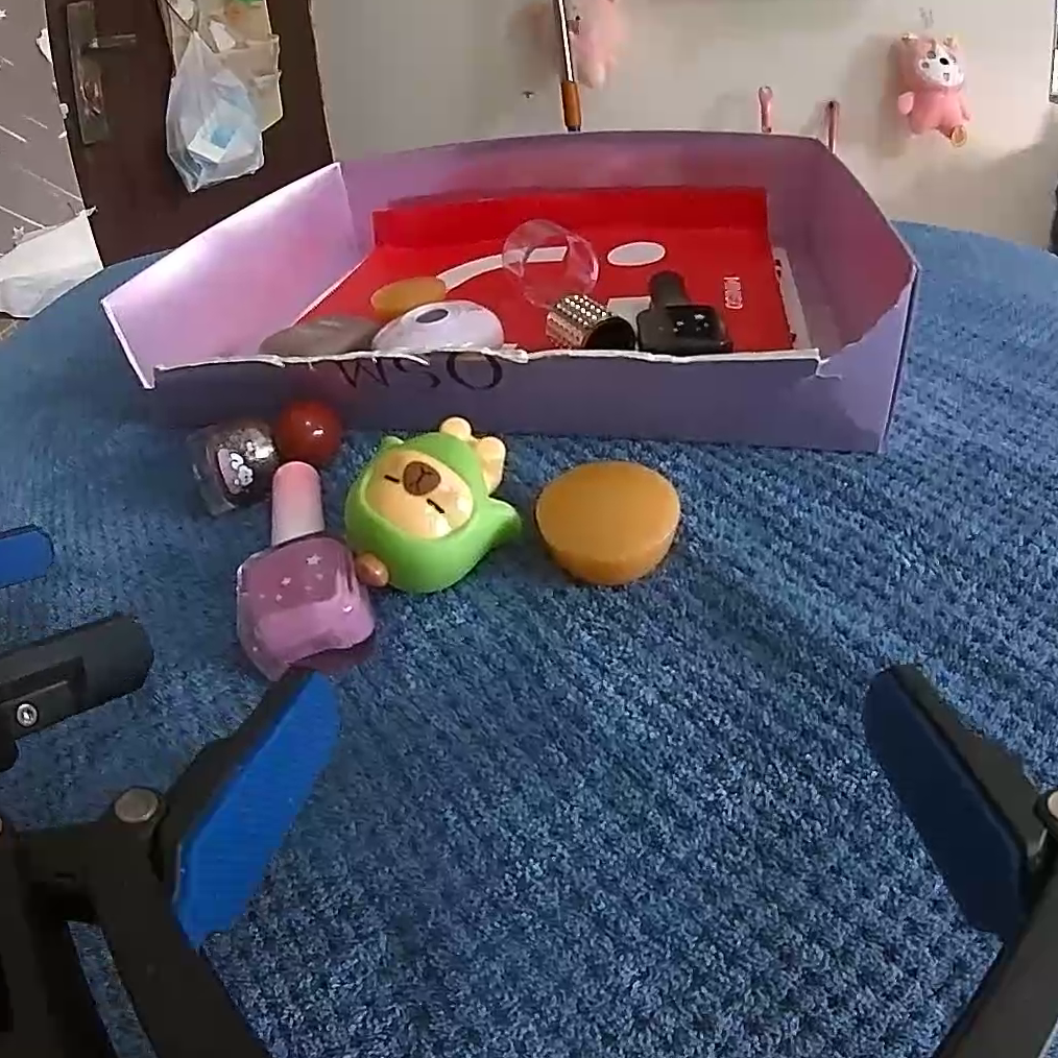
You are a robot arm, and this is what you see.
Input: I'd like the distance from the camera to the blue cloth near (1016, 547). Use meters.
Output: Depth: 0.166 m.
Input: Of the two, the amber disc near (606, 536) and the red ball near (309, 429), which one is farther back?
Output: The red ball lies farther out.
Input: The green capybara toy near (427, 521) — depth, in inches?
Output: 6.2 in.
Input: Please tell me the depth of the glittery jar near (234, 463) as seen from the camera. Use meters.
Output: Estimated at 0.194 m.
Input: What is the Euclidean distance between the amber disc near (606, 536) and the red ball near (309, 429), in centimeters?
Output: I get 11.6 cm.
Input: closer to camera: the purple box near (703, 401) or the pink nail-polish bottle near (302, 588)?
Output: Going with the pink nail-polish bottle.
